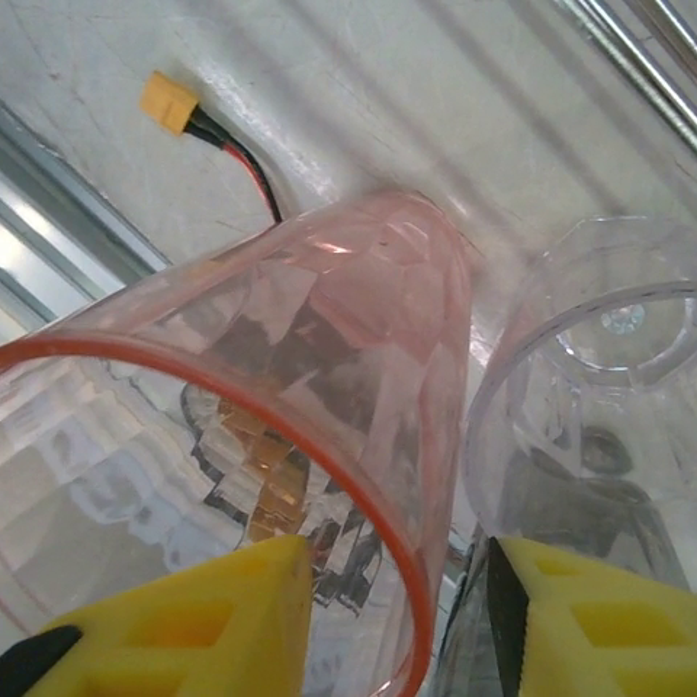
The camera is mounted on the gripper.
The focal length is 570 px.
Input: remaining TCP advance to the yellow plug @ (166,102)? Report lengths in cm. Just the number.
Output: 14
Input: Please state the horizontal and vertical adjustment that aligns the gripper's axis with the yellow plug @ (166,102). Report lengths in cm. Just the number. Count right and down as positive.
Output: (-8, -6)
